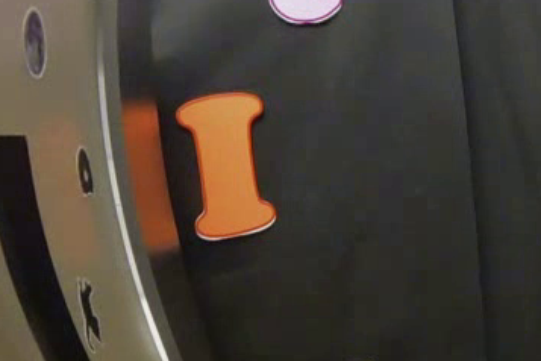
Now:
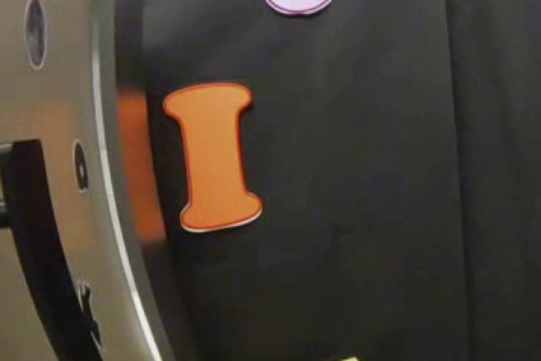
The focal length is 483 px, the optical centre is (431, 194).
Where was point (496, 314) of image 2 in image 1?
[512, 319]
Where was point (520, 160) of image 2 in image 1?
[532, 162]
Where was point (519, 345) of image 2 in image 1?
[535, 349]
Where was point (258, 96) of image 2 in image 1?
[269, 105]
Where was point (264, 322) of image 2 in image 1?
[280, 328]
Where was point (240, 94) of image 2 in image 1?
[251, 104]
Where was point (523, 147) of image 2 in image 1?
[535, 150]
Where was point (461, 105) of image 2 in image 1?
[473, 109]
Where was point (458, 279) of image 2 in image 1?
[474, 284]
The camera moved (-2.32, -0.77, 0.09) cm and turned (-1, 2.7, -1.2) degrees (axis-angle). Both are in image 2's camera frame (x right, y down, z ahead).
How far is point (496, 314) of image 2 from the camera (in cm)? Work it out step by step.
Match in image 1: (512, 319)
Lens distortion: too large to triangulate
Estimated depth ≈ 125.2 cm
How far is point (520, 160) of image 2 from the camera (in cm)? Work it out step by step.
Match in image 1: (532, 162)
Lens distortion: too large to triangulate
Estimated depth ≈ 110.2 cm
